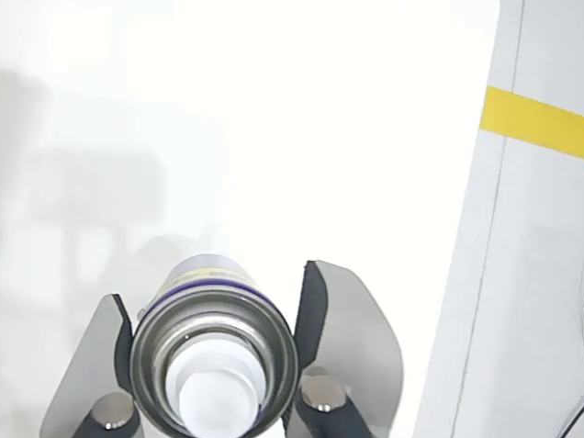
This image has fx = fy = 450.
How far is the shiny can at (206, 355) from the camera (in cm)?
10.1
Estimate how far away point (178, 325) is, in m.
0.10
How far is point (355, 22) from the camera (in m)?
0.26
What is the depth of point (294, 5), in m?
0.25
